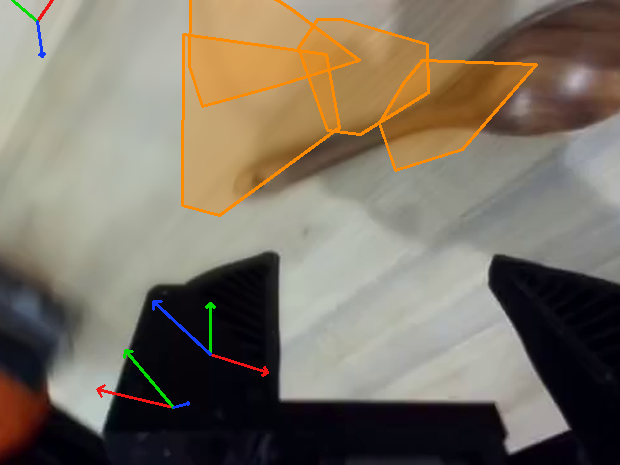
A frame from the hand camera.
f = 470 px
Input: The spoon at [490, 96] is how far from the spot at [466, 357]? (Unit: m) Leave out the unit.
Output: 0.22
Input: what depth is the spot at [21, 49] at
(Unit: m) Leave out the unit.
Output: 0.32
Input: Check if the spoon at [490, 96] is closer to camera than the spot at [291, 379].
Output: yes
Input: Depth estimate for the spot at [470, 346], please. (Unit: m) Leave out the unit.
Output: 0.38
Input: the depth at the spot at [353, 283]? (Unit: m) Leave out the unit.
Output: 0.37
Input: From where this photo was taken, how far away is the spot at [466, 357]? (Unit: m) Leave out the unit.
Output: 0.39
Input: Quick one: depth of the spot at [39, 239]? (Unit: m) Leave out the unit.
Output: 0.40
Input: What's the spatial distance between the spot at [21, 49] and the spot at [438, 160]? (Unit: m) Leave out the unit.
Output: 0.30
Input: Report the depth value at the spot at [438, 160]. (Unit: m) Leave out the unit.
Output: 0.32
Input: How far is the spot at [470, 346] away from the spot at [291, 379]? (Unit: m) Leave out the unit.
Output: 0.16
